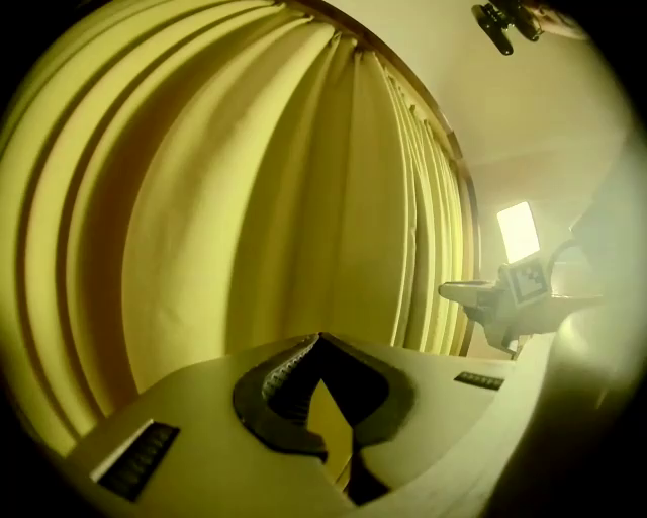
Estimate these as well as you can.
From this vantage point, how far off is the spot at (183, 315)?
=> 12.5 cm
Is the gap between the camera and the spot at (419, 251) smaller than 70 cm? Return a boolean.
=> true
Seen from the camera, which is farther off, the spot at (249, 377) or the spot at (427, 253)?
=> the spot at (427, 253)
